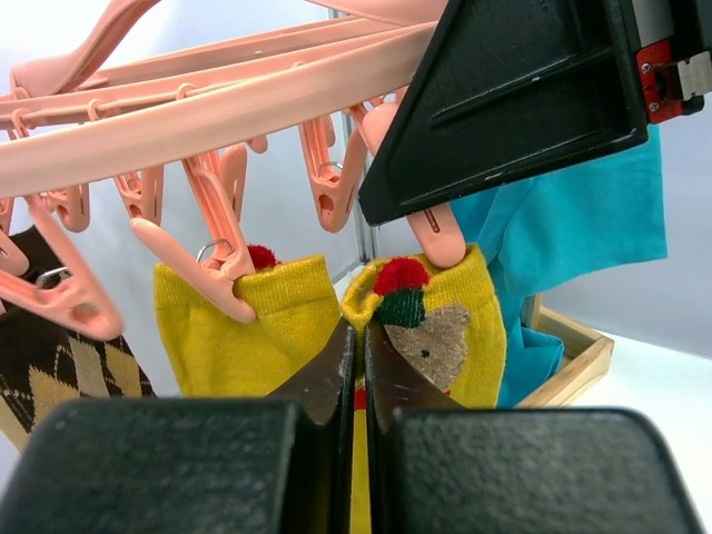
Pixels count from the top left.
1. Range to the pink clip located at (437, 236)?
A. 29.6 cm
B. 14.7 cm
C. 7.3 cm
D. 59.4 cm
B
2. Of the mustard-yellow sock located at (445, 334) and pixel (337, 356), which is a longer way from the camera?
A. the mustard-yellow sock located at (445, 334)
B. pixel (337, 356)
A
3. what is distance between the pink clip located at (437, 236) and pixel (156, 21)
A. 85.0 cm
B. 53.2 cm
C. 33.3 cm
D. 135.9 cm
B
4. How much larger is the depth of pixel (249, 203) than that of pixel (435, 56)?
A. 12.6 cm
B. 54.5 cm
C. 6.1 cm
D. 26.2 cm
B
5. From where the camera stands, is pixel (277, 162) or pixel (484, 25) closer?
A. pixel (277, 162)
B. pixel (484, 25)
B
